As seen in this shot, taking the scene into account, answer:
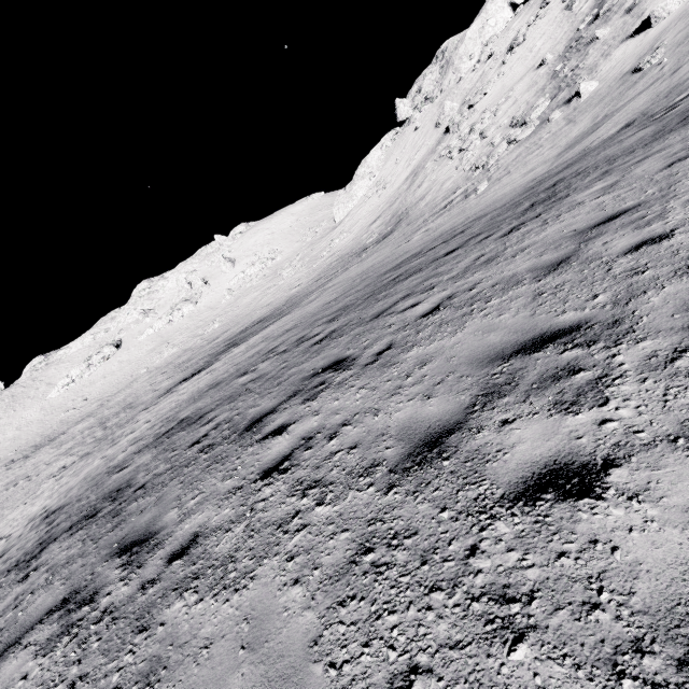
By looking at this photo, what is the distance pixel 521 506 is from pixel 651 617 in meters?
0.77

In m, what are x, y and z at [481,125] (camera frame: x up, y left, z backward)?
(18.43, -11.55, -28.98)

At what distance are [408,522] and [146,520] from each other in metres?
4.62

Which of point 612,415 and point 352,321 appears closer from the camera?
point 612,415

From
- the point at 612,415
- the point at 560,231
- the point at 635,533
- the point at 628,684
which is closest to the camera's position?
the point at 628,684

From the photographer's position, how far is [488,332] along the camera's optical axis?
4664 mm

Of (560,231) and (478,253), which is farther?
(478,253)

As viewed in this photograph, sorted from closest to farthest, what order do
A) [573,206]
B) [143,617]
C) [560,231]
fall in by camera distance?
[143,617]
[560,231]
[573,206]

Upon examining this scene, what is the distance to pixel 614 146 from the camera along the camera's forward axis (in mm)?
11148

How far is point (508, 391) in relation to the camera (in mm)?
3309

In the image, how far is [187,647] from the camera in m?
2.64

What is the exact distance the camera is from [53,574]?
5574 millimetres

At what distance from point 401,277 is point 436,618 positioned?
10.8m

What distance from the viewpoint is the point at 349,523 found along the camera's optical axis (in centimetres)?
288

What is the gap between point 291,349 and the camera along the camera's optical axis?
1130 cm

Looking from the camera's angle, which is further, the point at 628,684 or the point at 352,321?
the point at 352,321

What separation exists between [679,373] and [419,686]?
2639 mm

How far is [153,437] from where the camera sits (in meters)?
11.8

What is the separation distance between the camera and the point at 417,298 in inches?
320

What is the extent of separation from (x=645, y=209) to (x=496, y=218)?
22.4 ft

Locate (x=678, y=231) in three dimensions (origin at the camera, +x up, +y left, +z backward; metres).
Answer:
(1.42, -4.21, -4.34)

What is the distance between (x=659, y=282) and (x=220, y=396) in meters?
10.6

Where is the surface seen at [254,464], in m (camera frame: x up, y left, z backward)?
(-1.70, 1.27, -4.88)
